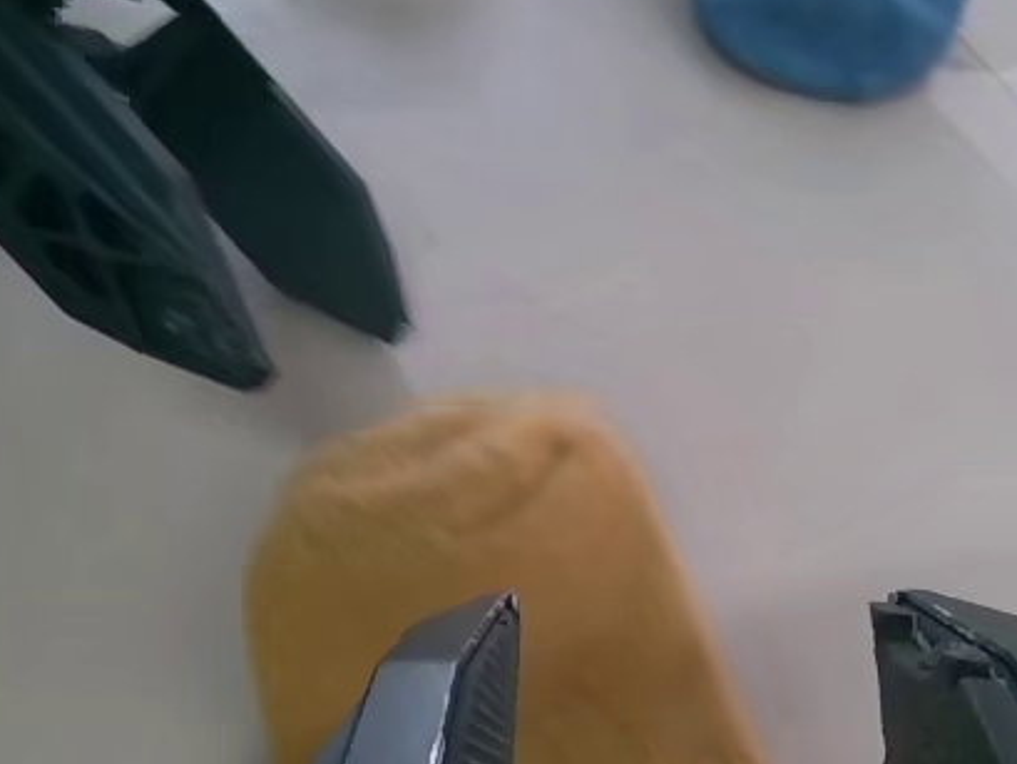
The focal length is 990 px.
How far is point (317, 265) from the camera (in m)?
0.198
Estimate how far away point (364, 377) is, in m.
0.197
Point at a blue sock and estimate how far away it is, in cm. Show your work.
Pixel: (826, 13)
Edge pixels: (697, 14), (961, 14)
Apparent size = 961 - 697 = 264 px
Actual size ≈ 7.7 cm
Distance from the camera = focal length · actual size / apparent size = 990 · 7.7 / 264 = 28.9 cm
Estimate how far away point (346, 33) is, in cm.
25.5
